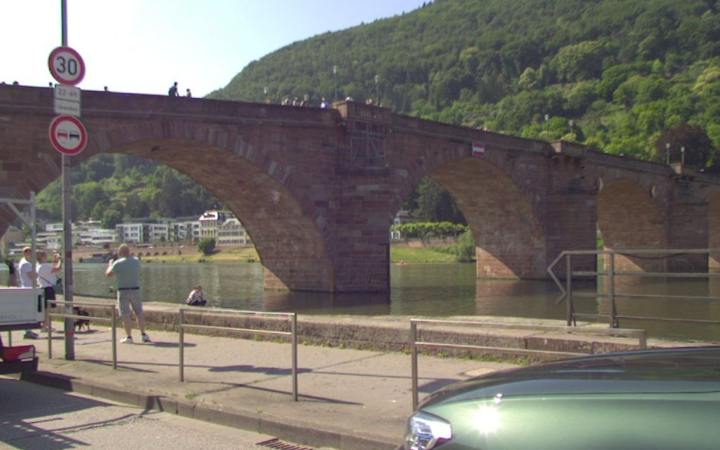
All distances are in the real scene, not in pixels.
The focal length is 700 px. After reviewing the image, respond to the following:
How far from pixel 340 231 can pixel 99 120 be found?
1783 centimetres

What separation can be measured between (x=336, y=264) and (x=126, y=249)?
35.3 m

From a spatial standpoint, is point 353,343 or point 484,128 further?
point 484,128

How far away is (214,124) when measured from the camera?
40730 millimetres

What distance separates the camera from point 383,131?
49949 millimetres

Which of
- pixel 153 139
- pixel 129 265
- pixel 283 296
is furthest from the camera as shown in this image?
pixel 283 296

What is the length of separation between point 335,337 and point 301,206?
3480 cm

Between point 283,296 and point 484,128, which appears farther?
point 484,128

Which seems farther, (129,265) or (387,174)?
(387,174)

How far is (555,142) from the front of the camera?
66339mm

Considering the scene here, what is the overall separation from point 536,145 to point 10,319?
2434 inches

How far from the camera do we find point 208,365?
9.46 meters

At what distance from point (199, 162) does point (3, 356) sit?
37.7 metres

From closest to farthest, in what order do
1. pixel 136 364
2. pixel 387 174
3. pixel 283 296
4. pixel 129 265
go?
pixel 136 364, pixel 129 265, pixel 387 174, pixel 283 296

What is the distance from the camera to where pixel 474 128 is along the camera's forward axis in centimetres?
5892

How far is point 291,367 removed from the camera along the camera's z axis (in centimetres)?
915

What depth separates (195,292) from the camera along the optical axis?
25.6 m

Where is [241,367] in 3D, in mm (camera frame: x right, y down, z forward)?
(-1608, 1869, 9324)

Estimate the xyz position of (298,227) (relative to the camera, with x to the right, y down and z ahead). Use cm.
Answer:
(-420, 16, 4721)

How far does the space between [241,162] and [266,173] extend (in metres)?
1.78

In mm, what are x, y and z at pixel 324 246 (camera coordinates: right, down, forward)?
(-2454, 1410, 46873)

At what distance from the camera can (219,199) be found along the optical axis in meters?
49.8

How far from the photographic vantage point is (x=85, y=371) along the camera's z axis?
9476mm
